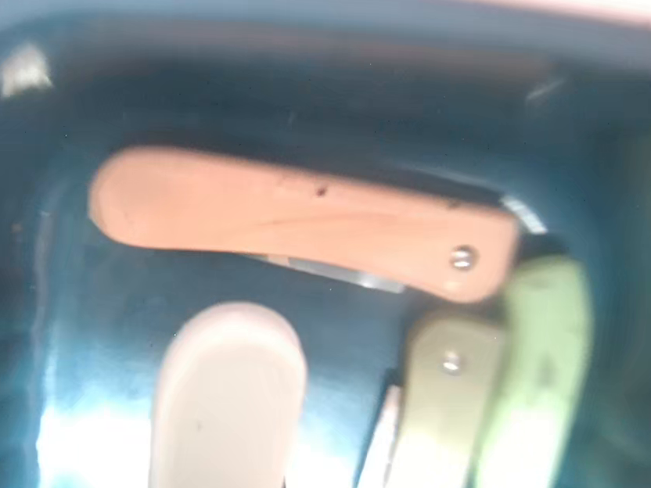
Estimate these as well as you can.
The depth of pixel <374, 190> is 0.131 meters.
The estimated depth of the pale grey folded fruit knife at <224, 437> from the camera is 0.076 meters.
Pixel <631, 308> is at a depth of 0.131 meters.
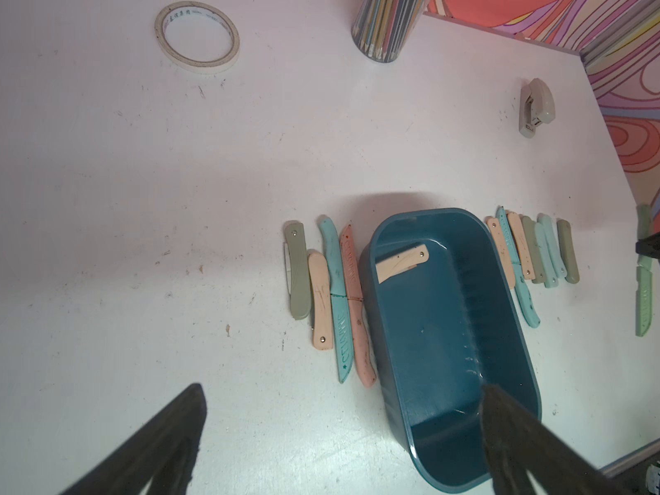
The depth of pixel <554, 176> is 0.479 meters.
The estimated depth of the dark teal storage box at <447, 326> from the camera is 0.339 meters.
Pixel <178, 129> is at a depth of 0.306 meters.
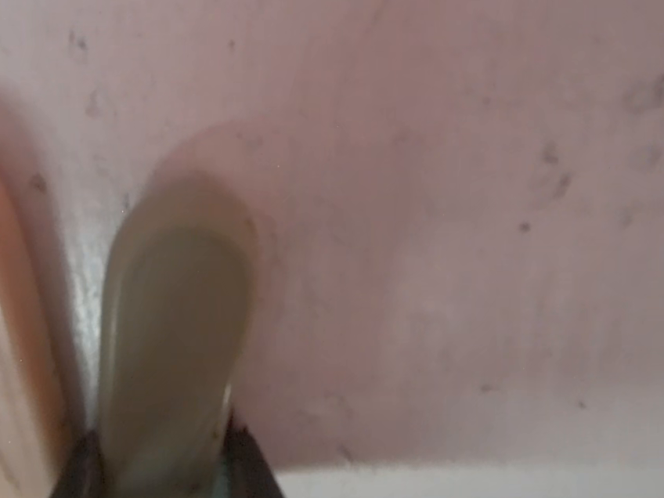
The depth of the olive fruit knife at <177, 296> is 0.073 meters.
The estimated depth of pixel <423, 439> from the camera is 0.104 meters.
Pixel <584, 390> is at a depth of 0.102 meters.
